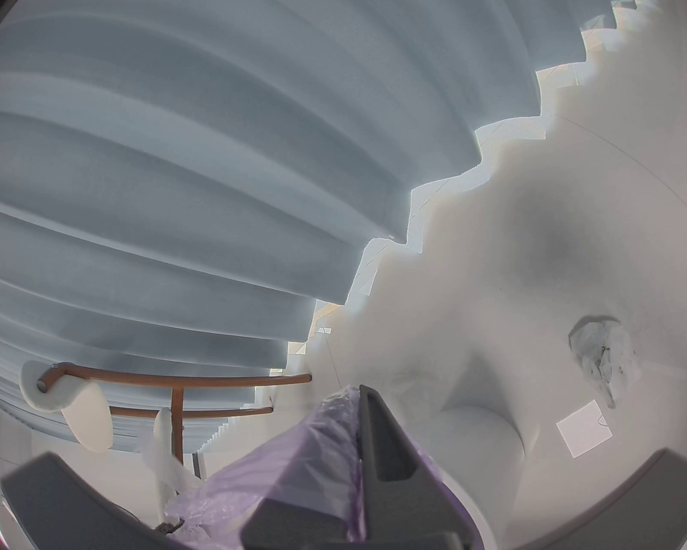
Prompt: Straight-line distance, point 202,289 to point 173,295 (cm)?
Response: 6.9 cm

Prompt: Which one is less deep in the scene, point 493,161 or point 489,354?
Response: point 489,354

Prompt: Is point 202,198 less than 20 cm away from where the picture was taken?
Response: no

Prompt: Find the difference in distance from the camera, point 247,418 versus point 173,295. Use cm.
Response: 58.8 cm

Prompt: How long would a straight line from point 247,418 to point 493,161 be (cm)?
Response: 146.2 cm

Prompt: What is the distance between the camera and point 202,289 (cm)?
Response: 48.3 cm

